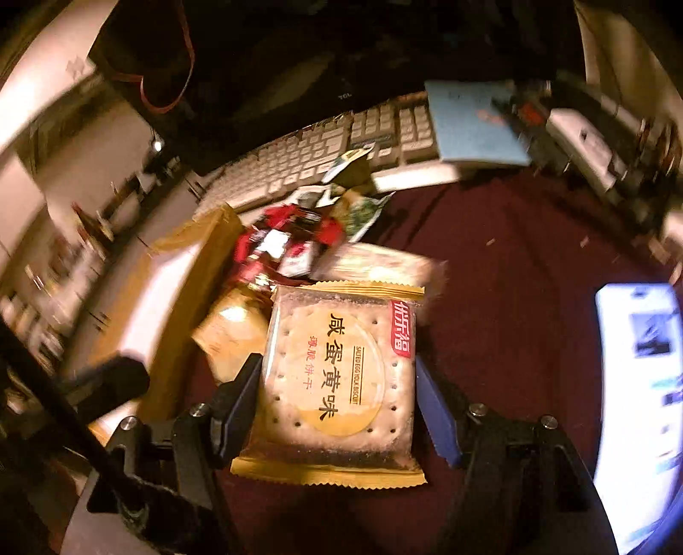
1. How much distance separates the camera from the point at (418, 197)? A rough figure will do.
Depth: 9 inches.
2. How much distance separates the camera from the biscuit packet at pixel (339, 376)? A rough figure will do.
Depth: 4 inches.
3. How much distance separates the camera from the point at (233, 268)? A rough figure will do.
Depth: 11 inches.
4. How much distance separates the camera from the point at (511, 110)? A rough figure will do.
Depth: 8 inches.
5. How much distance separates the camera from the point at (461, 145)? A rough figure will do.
Depth: 8 inches.
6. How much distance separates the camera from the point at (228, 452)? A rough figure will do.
Depth: 3 inches.
